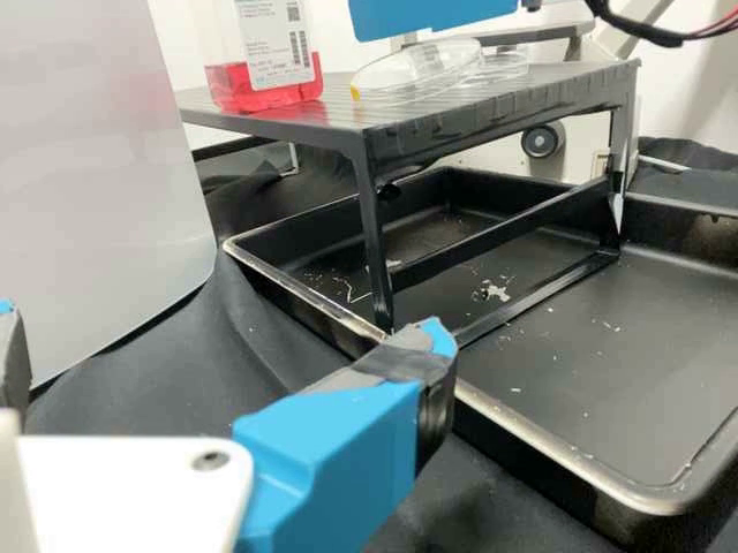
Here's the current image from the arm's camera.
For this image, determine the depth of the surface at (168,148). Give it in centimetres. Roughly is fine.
41 centimetres.

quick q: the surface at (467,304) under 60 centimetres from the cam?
Yes.

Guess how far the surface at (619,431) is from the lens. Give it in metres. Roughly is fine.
0.27 metres.

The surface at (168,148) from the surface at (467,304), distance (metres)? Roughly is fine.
0.27 metres.

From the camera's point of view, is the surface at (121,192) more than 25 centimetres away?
Yes.

